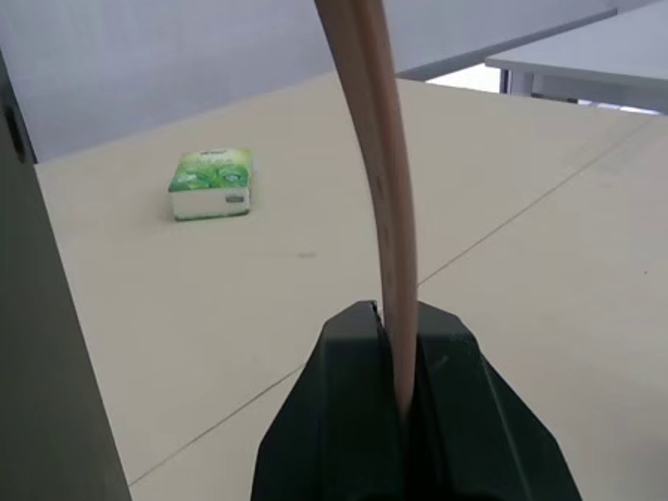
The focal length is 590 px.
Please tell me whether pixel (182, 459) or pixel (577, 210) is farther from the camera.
pixel (577, 210)
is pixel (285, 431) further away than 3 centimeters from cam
yes
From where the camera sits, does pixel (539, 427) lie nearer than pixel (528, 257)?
yes
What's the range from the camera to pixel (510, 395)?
6.8 centimeters
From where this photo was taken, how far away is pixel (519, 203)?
44.1 centimeters
